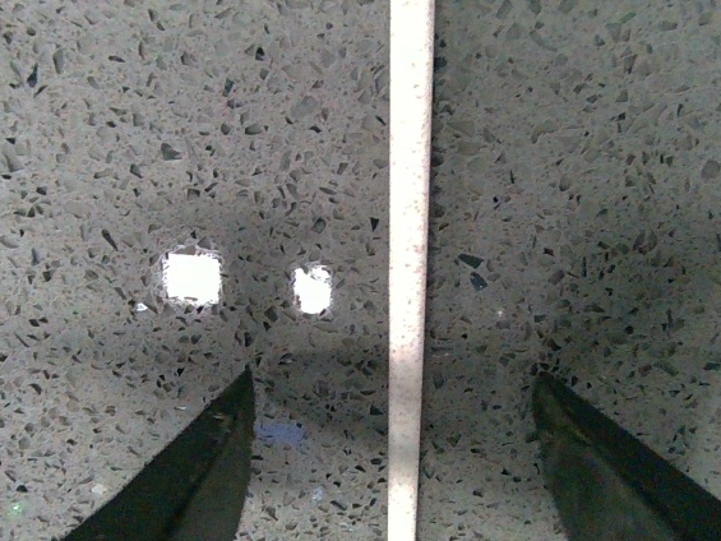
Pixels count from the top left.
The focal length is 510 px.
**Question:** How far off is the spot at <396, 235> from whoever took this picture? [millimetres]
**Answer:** 95 millimetres

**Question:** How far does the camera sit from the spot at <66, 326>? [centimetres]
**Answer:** 10.5 centimetres

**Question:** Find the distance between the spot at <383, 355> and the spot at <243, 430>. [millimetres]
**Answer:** 31 millimetres

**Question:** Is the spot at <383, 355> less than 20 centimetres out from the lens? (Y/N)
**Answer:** Y

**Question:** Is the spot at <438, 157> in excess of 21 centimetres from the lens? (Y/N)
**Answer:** N

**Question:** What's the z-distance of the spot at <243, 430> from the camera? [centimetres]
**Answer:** 9.0 centimetres

